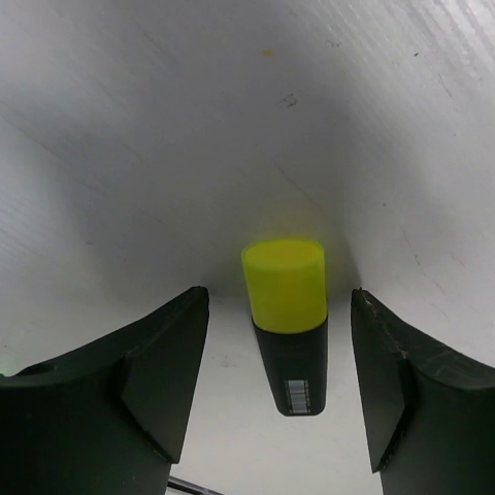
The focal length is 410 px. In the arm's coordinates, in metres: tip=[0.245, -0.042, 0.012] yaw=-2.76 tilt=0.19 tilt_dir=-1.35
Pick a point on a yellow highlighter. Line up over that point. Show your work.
Yellow highlighter: pixel (285, 268)
Spot straight below the gripper: (277, 296)
Offset right in the picture ≈ 0.004 m
Offset up in the picture ≈ 0.022 m
Picture right, in the arm's axes = (cos(yaw), sin(yaw)) = (cos(-2.76), sin(-2.76)) = (-0.928, -0.372)
Picture up, in the arm's axes = (-sin(yaw), cos(yaw)) = (0.372, -0.928)
Move = offset right × picture right + offset up × picture up = 0.004 × (-0.928, -0.372) + 0.022 × (0.372, -0.928) = (0.004, -0.022) m
Target = tip + move = (0.245, -0.042) + (0.004, -0.022) = (0.249, -0.064) m
Distance to move = √(0.004² + (-0.022)²) = 0.022 m
Already lined up (within 0.02 m)? 0.022 ≥ 0.02, so no
